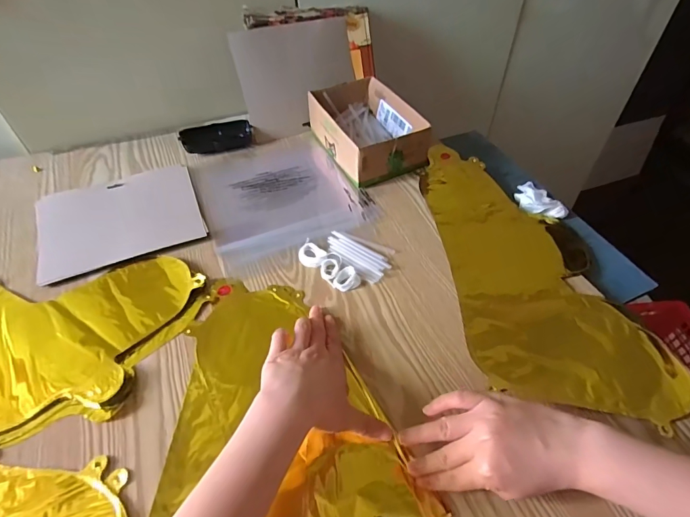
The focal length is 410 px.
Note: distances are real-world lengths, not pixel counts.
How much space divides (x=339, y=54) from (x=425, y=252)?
0.41m

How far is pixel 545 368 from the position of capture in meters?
0.41

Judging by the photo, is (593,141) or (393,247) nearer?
(393,247)

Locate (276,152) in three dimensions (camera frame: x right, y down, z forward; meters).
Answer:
(-0.113, -0.178, 0.689)

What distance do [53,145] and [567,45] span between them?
5.474 ft

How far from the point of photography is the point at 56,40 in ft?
2.07

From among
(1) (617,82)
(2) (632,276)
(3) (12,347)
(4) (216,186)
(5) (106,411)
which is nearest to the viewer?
(5) (106,411)

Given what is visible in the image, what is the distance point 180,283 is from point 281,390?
233mm

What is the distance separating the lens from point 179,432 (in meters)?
0.38

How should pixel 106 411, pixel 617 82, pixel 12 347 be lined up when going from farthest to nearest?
pixel 617 82 > pixel 12 347 > pixel 106 411

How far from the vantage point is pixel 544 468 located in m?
0.28

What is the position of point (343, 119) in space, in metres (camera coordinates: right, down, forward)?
(-0.001, -0.236, 0.690)

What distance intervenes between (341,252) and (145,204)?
29.8 cm

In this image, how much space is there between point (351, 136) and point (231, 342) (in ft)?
1.31

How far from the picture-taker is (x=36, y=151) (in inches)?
27.30

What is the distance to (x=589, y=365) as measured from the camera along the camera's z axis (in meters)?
0.41

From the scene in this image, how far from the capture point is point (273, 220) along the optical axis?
1.894 ft

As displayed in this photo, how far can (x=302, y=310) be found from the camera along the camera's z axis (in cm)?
46.4

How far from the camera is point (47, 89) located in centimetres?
65.8

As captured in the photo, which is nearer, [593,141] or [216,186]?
[216,186]

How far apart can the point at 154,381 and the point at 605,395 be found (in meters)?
0.45

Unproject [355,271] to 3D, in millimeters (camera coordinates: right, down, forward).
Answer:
(13, 16, 494)

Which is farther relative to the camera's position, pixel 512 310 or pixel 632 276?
pixel 632 276
